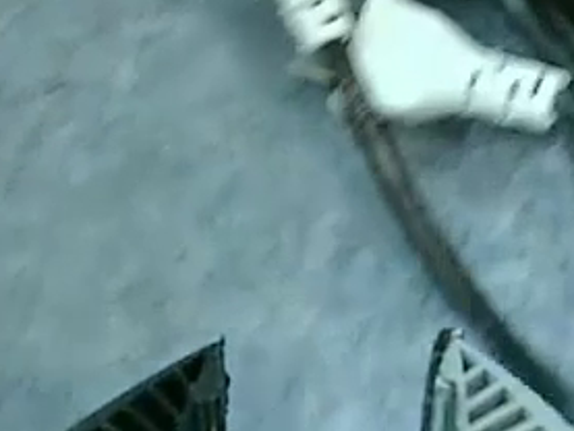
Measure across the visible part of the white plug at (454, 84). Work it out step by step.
Physical size ≈ 4.0 cm
Edge pixels: (354, 35), (547, 130)
Size in pixels = √((547 − 354)² + (130 − 35)²) = 215 px
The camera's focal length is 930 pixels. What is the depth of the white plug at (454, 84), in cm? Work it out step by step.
Depth = focal length × physical size ÷ size in pixels = 930 × 4.0 ÷ 215 = 17.3 cm
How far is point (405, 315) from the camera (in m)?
0.19
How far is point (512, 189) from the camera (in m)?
0.18
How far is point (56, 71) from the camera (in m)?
0.22
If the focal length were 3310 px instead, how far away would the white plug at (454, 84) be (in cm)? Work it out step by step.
Depth = focal length × physical size ÷ size in pixels = 3310 × 4.0 ÷ 215 = 61.6 cm
